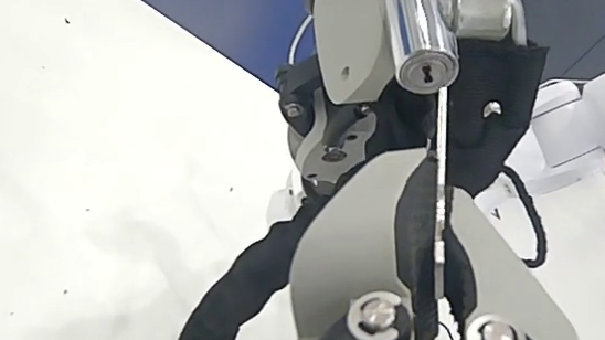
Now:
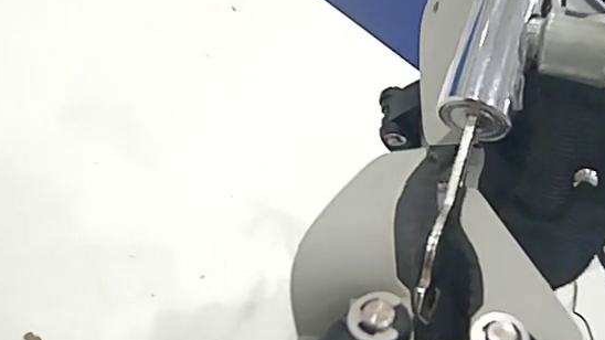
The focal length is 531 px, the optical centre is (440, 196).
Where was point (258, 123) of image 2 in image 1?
[108, 135]
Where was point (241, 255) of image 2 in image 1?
[105, 267]
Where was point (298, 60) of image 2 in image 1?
[143, 74]
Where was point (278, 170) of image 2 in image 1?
[135, 182]
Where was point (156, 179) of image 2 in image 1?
out of view
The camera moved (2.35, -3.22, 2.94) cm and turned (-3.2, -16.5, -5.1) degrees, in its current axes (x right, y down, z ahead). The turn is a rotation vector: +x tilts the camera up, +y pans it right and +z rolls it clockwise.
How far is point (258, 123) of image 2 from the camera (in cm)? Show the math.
In image 1: (108, 135)
Lens distortion: too large to triangulate
Estimated depth ≈ 48.8 cm
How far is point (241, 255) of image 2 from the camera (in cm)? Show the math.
In image 1: (105, 267)
Lens distortion: too large to triangulate
Estimated depth ≈ 39.8 cm
